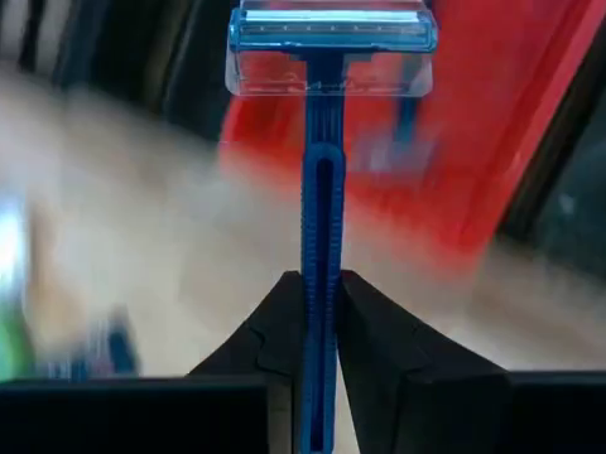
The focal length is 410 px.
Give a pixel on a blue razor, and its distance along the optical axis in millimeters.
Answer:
(322, 189), 93 millimeters

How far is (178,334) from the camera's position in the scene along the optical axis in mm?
266

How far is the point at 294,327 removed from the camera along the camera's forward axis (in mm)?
74

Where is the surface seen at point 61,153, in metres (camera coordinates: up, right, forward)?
(0.060, -0.196, 0.326)

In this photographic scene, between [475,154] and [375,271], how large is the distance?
0.07 meters

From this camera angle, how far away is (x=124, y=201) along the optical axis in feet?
0.96

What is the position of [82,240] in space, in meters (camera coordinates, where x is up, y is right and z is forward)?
(-0.010, -0.170, 0.311)

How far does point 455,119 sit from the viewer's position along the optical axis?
7.53 inches

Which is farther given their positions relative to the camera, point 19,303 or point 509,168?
point 19,303

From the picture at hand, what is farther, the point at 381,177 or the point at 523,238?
the point at 381,177

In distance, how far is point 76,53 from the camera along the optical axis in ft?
1.03

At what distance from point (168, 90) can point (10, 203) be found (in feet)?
0.68

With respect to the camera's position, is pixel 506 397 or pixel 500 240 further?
pixel 500 240

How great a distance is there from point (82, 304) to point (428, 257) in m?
0.26

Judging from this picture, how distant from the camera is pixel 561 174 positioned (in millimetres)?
174

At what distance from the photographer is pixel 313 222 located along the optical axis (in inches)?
3.72

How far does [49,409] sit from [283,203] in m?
0.20

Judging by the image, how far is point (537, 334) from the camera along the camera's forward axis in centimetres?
17.7
